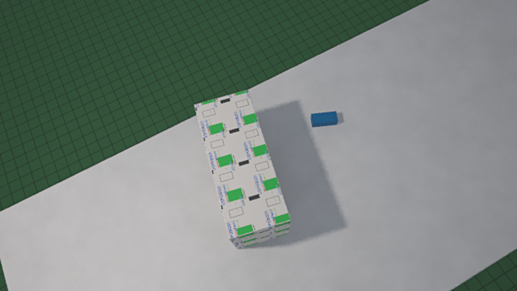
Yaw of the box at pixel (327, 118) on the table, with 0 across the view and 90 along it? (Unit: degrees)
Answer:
5
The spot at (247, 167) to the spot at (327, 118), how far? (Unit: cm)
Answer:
23.7
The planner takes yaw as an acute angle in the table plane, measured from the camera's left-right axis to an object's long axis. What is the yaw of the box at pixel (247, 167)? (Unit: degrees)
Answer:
73
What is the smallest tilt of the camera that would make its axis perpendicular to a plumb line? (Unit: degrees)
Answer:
68
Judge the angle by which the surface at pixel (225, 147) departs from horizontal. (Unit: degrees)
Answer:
0
